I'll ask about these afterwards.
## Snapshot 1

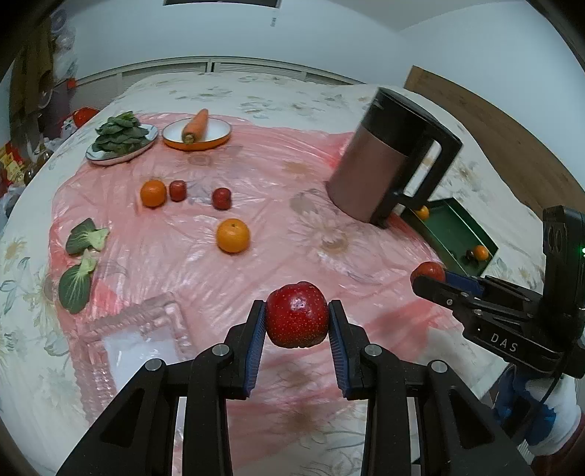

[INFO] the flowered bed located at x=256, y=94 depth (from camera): 32 inches
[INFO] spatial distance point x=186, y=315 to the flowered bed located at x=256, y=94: 36 inches
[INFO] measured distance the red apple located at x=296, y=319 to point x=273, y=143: 19 inches
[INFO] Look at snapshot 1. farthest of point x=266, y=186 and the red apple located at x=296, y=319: point x=266, y=186
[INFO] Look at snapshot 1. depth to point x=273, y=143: 20 inches
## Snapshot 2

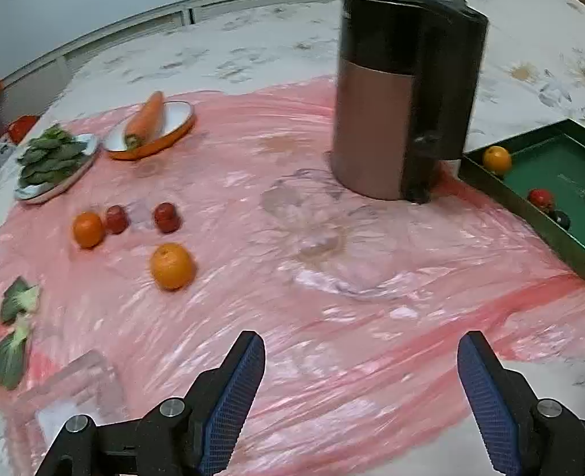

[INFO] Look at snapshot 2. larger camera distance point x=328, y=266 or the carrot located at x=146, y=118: the carrot located at x=146, y=118
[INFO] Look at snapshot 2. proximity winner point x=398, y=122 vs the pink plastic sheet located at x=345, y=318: the pink plastic sheet located at x=345, y=318
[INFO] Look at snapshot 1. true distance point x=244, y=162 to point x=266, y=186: 3 inches
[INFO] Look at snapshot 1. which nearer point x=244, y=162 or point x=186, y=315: point x=186, y=315
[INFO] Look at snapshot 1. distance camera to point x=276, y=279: 10 inches
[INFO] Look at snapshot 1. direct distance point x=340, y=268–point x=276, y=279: 4 inches
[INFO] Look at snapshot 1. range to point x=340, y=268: 12 inches
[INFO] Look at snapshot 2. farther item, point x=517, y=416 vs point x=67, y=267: point x=67, y=267
